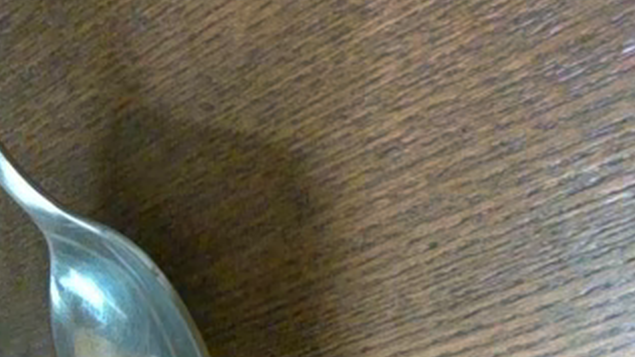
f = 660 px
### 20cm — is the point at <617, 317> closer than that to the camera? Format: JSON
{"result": true}

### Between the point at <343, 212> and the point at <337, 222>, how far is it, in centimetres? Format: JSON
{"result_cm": 0.2}

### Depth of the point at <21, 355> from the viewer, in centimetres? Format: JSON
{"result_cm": 11.3}

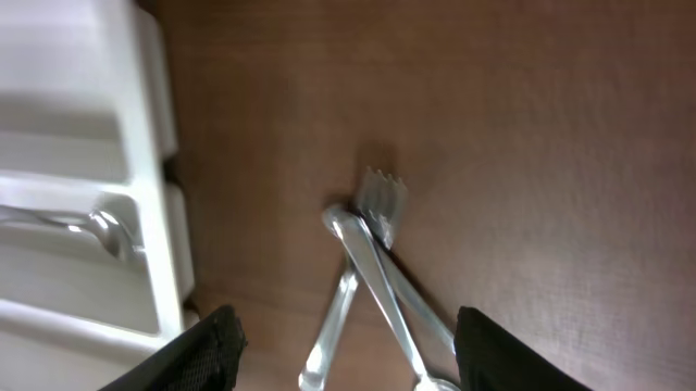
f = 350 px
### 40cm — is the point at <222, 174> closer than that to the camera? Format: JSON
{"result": true}

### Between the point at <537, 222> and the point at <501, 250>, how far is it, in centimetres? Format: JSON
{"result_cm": 2.4}

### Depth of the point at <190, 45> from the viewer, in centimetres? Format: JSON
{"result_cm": 20.6}

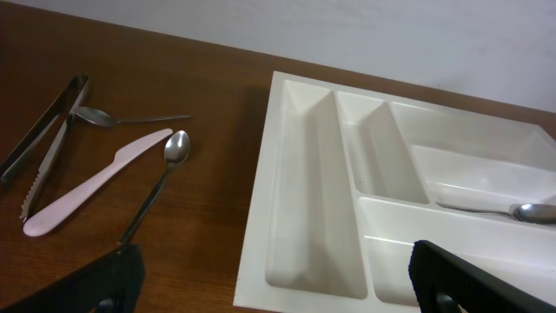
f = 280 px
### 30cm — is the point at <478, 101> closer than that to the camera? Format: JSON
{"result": false}

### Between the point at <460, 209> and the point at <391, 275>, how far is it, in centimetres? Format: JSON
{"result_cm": 15.2}

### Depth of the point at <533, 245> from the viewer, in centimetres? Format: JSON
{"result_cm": 28.2}

